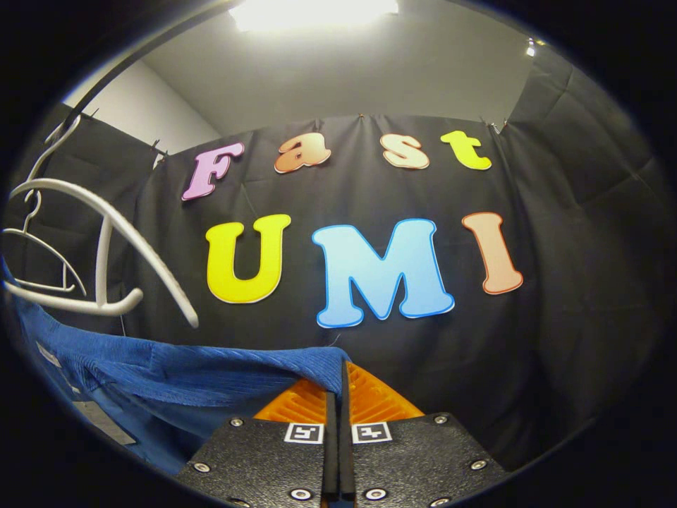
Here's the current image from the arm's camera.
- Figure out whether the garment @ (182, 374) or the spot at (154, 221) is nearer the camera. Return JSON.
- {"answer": "garment @ (182, 374)"}
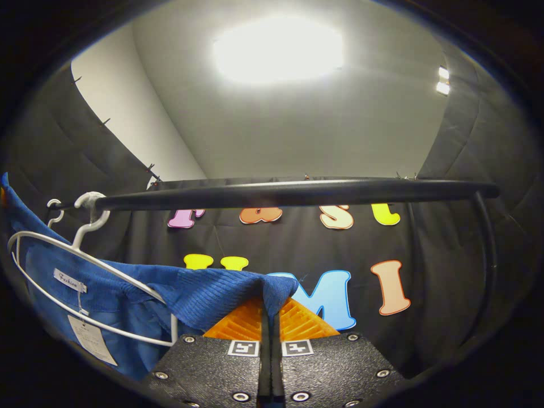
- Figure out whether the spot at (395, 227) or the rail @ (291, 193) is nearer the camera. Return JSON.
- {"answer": "rail @ (291, 193)"}
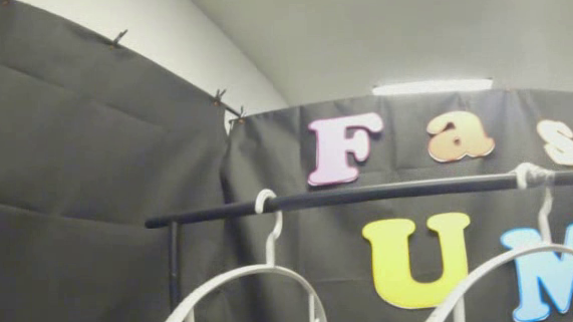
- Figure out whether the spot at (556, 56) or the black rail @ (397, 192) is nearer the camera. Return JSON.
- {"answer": "black rail @ (397, 192)"}
